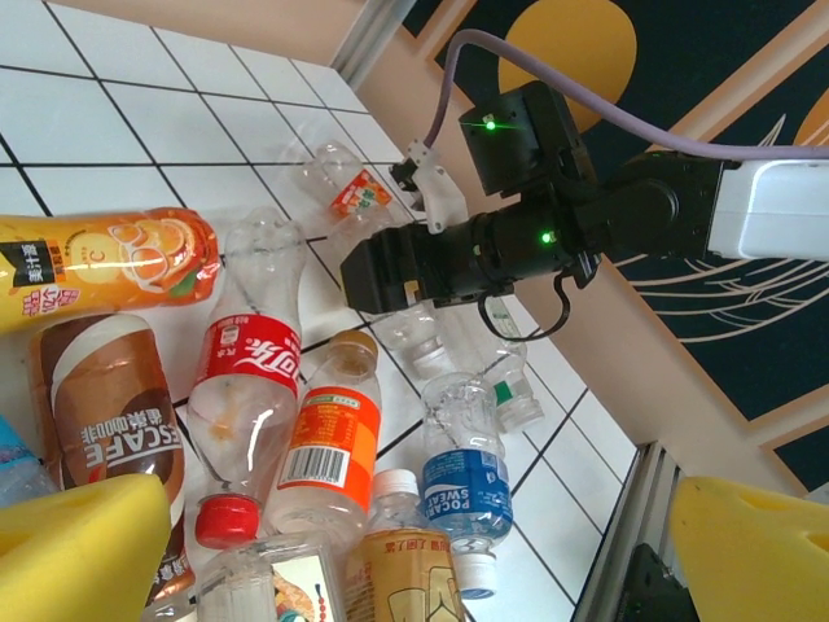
Trimming the image from the top edge downward, which of the brown cap seen at (355,337) or the blue-labelled bottle seen at (468,502) stays visible longer?
=> the blue-labelled bottle
With y measured upward from the image's bottom edge, which of the blue-labelled bottle seen at (468,502) or the brown cap seen at (355,337) comes first when sorting by y descending?
=> the brown cap
